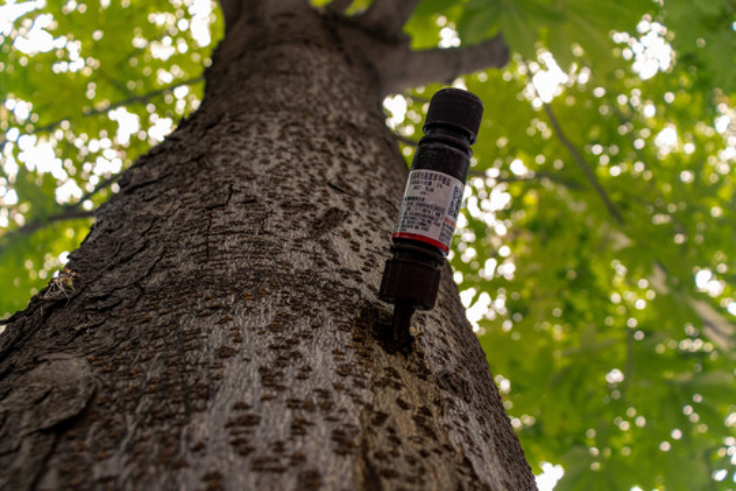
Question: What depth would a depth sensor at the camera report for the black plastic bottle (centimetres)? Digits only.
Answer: 31.8

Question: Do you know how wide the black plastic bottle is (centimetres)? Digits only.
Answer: 2.6

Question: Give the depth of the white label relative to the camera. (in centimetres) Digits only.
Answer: 31.7

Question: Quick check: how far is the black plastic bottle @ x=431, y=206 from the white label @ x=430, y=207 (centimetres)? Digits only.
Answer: 0.1

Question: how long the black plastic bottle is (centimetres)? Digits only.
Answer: 11.9

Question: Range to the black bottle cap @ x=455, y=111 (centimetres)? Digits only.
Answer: 33.0

